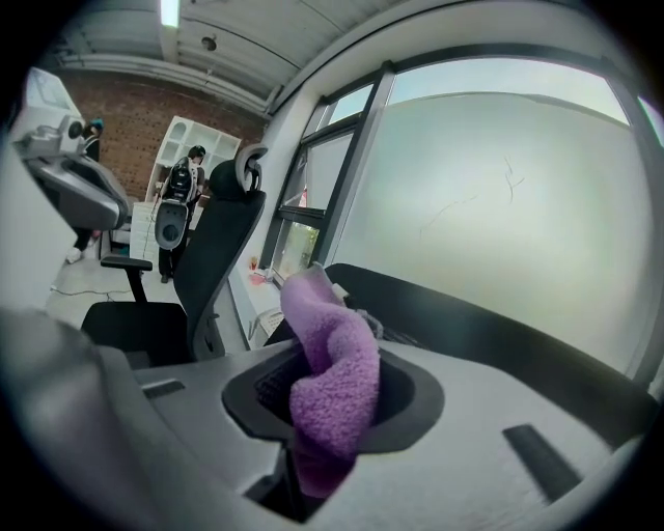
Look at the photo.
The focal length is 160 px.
Measured point to point, the surface at (267, 201) and the surface at (379, 256) are 1381 millimeters apart.
Of the surface at (451, 186) and the surface at (206, 256), the shallower in depth is the surface at (206, 256).
Checking the surface at (379, 256) against the surface at (367, 170), the farther from the camera turns out to be the surface at (367, 170).
The estimated depth of the surface at (442, 145) from the camera is 578 millimeters.
Relative to the camera, the surface at (220, 141) sits at a depth of 1591 millimeters.
The real-world distance between the surface at (442, 145) and the surface at (451, 186) is approximately 245 millimeters.
From where the picture was taken, the surface at (267, 201) is about 1573 millimeters away.
